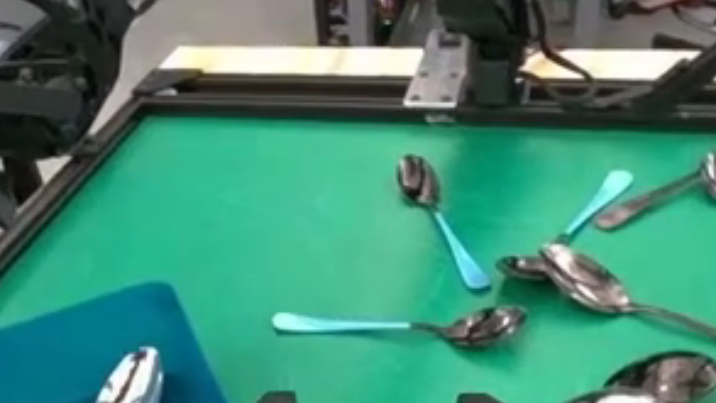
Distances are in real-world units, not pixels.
Pixel 172,40 and pixel 563,67 are 254 cm apart.
From the camera's viewpoint, the closer of pixel 370,189 and pixel 67,384 is pixel 67,384.
Looking through the camera, pixel 460,308 is about 55 cm away.
The distance between the lens and pixel 592,120 is 75 cm.
Comparing how far pixel 172,40 and pixel 563,67 are from the camera, the farther is pixel 172,40.
The depth of pixel 133,120 is 82 cm.
Pixel 67,384 and pixel 460,308 are 27 cm apart.
